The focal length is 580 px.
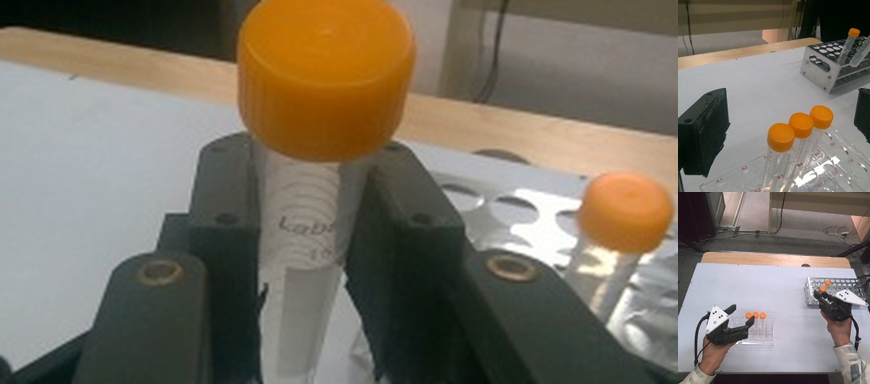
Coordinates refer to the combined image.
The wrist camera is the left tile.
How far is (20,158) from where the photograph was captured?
378mm

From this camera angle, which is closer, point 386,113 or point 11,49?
point 386,113

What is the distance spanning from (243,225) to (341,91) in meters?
0.026

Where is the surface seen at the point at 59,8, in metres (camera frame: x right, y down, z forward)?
(-0.667, -0.438, 1.303)

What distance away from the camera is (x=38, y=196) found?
13.73 inches

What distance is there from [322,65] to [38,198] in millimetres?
347

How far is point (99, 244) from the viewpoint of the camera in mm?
318

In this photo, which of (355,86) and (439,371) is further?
(439,371)

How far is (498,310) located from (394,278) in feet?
0.048

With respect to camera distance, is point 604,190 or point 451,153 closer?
point 604,190

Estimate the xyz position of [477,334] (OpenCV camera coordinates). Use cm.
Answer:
(1.6, 1.7, 7.1)

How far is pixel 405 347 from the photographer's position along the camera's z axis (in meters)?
0.082

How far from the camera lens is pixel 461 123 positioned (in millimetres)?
464

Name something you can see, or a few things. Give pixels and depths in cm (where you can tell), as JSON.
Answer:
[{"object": "clear tube", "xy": [309, 256]}, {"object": "orange-capped tube", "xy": [309, 190], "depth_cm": 7.2}]

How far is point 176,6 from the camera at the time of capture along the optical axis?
146.3 cm

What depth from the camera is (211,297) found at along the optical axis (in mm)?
77

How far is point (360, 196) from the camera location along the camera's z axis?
82 mm

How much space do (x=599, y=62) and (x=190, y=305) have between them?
2181 mm
